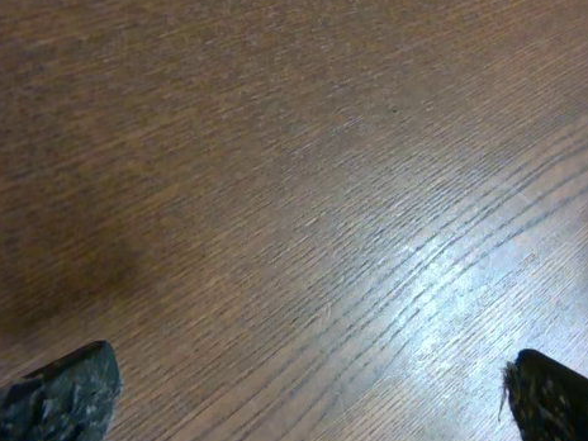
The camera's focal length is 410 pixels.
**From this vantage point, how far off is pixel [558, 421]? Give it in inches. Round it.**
Roughly 3 in from the viewpoint.

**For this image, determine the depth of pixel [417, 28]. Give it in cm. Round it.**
16 cm from the camera.

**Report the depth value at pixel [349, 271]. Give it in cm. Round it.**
Its depth is about 15 cm.

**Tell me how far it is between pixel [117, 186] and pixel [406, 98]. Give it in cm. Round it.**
My estimate is 11 cm.

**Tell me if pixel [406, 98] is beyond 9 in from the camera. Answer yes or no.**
no

